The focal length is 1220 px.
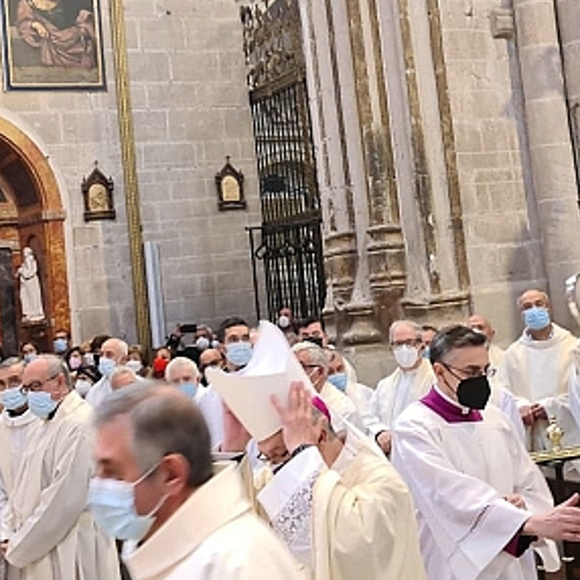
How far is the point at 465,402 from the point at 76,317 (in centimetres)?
1235

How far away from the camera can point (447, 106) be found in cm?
990

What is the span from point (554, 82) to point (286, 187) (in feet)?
24.6

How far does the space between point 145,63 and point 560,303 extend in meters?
8.98

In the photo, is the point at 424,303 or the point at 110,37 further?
the point at 110,37

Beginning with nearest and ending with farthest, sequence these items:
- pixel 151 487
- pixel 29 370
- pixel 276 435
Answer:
pixel 151 487 < pixel 276 435 < pixel 29 370

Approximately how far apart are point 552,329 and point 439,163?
1954 millimetres

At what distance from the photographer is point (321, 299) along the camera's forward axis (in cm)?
1623

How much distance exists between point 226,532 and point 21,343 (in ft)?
47.6

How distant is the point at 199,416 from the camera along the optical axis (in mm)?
2438

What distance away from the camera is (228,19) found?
17791 mm

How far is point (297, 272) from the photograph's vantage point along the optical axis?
16512 mm

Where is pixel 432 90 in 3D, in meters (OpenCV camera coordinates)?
(1.18, -1.64, 9.95)

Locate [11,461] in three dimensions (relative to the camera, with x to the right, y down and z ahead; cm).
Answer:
(-159, 97, 699)

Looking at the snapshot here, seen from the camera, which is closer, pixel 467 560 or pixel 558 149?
pixel 467 560

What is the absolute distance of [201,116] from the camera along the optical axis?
17.5 metres

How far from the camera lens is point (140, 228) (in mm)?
16853

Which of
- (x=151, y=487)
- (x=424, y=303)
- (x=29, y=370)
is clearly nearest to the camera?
(x=151, y=487)

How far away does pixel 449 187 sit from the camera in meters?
9.94

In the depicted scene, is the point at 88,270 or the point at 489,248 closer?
the point at 489,248

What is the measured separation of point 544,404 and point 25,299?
10059mm

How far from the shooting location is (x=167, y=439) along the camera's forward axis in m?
2.36

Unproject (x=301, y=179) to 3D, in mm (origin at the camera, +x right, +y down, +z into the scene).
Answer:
(154, -1528, 16778)
